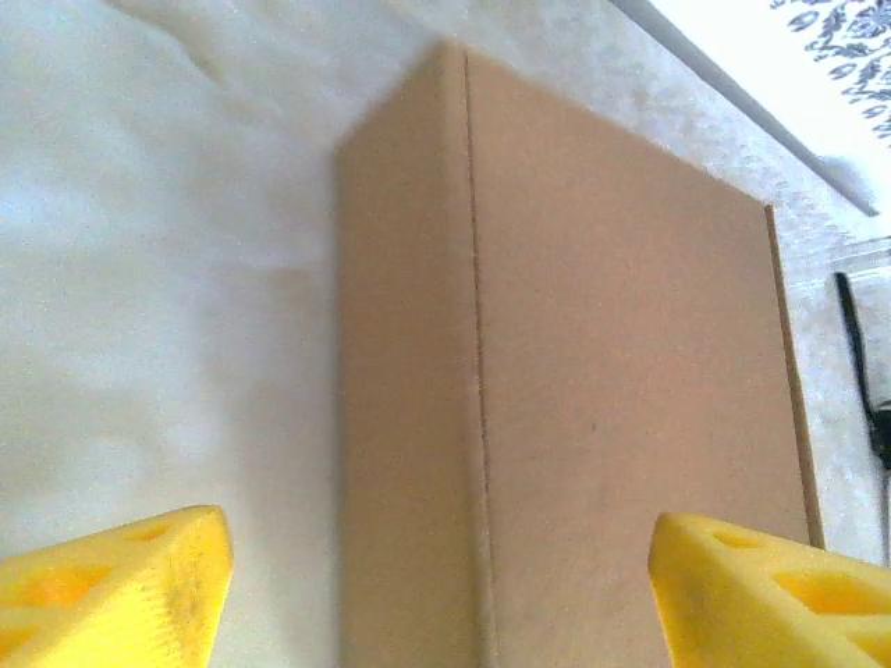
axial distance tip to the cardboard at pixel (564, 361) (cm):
3.2
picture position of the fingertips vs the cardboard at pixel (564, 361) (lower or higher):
lower
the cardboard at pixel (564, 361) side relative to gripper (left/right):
right
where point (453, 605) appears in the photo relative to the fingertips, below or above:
below
